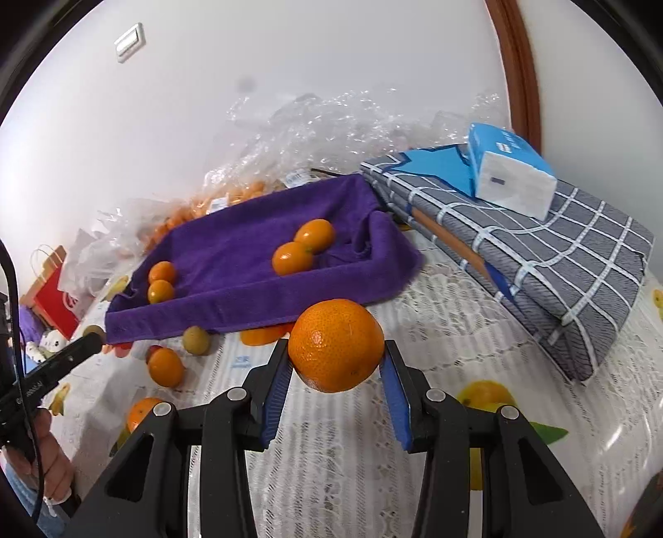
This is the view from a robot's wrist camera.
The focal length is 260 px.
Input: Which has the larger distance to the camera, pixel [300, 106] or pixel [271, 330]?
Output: pixel [300, 106]
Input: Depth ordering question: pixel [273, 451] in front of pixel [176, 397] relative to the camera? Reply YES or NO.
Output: YES
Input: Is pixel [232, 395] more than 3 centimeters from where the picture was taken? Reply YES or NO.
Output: YES
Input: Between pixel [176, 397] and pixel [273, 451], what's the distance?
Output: 10.1 centimeters
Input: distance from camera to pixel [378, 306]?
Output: 18.8 centimeters
